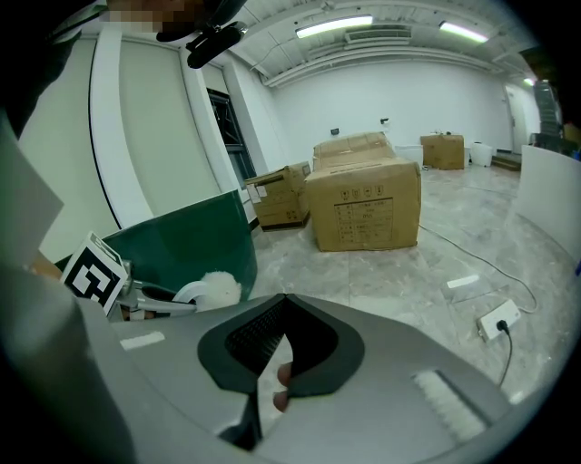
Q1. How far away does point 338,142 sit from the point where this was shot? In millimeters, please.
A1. That's 857 mm.

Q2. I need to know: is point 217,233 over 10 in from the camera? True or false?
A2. true

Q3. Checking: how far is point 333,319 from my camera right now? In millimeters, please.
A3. Looks like 69 mm.

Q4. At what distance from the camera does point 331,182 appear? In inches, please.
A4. It's 23.3 in away.

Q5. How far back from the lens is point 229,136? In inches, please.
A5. About 65.9 in from the camera.

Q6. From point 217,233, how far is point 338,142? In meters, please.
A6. Close to 0.967 m.

